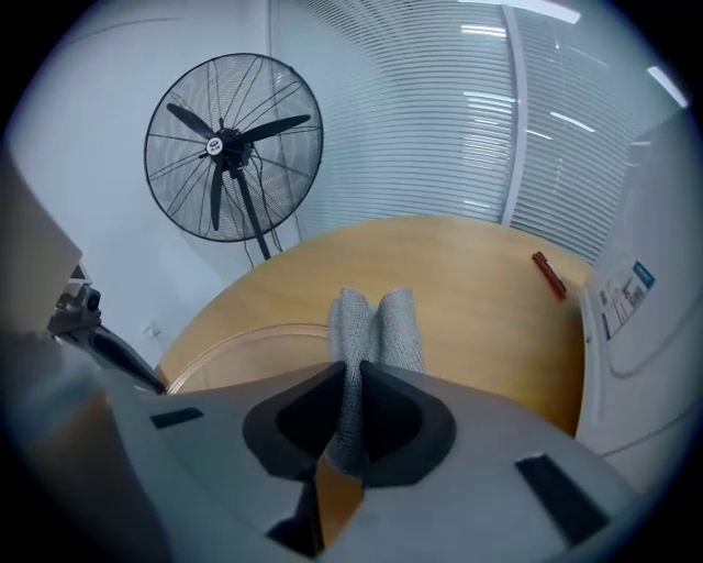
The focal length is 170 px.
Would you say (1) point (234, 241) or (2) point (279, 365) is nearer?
(2) point (279, 365)

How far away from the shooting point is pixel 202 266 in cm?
75.8

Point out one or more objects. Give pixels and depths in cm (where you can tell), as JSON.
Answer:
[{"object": "cloth", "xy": [371, 324]}, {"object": "plate", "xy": [247, 353], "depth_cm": 13.4}]

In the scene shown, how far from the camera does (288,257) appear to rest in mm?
281

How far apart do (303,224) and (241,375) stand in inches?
39.48

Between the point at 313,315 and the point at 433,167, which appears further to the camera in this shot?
the point at 433,167

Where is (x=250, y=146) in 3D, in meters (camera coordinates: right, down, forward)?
(-0.384, -0.510, 0.471)

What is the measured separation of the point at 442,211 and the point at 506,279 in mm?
462

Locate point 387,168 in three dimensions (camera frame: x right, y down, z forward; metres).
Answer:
(0.139, -0.445, 0.580)

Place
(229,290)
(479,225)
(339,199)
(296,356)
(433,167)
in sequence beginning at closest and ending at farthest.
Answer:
1. (296,356)
2. (229,290)
3. (479,225)
4. (433,167)
5. (339,199)

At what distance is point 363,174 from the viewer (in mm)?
644

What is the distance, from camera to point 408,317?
117mm

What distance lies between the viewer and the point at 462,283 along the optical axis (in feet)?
0.646

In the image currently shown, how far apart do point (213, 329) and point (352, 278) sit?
0.186m

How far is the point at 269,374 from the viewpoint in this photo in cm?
12.0

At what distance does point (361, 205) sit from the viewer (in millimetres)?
730

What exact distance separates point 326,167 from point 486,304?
2.759ft

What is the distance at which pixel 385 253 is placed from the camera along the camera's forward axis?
0.884ft
